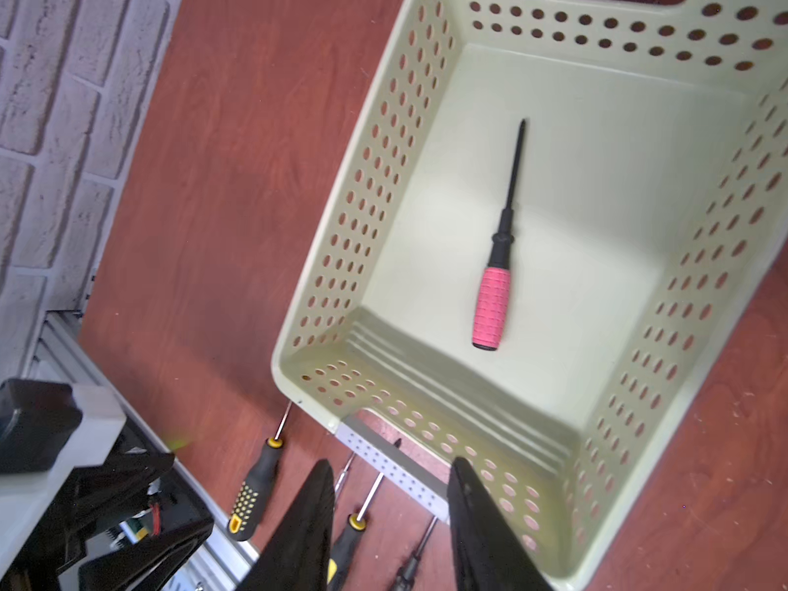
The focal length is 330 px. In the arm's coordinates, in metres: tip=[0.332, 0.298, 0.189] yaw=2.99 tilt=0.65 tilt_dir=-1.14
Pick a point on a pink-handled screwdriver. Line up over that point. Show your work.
Pink-handled screwdriver: at (493, 287)
Spot straight below the gripper: (487, 379)
Gap right in the image: about 0.007 m
Gap up in the image: about 0.064 m
Image right, in the arm's axes = (cos(yaw), sin(yaw)) = (cos(2.99), sin(2.99)) = (-0.989, 0.151)
Image up, in the arm's axes = (-sin(yaw), cos(yaw)) = (-0.151, -0.989)
Move = gap right * image right + gap up * image up = 0.007 * (-0.989, 0.151) + 0.064 * (-0.151, -0.989) = (-0.017, -0.062) m
Goal = tip + move = (0.332, 0.298) + (-0.017, -0.062) = (0.315, 0.236) m
Distance to move = sqrt((-0.017)^2 + (-0.062)^2) = 0.064 m
Lined up to begin with (within 0.02 m)? 0.064 >= 0.02, so no
